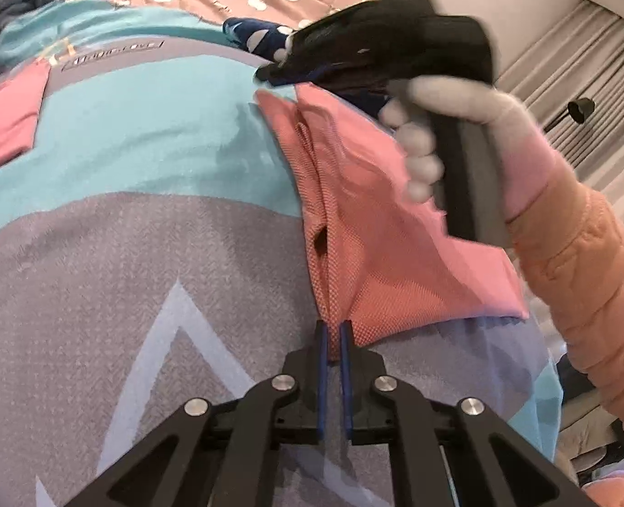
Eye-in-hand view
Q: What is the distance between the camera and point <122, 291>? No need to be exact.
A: Looking through the camera, point <122, 291> is about 10 centimeters away.
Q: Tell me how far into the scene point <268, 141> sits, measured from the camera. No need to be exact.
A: The z-distance from the camera to point <268, 141> is 20 centimeters.
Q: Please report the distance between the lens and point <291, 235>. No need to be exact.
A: Seen from the camera, point <291, 235> lies at a depth of 16 centimeters.
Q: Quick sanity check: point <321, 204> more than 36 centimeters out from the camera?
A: no
